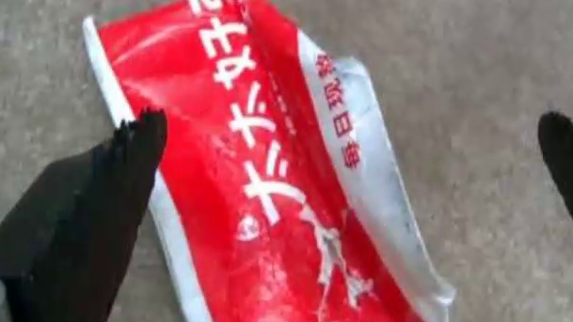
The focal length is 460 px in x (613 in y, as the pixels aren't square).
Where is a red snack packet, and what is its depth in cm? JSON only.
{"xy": [278, 192], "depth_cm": 18.2}
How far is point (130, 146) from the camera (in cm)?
10.3
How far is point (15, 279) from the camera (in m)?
0.069
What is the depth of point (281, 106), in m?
0.181
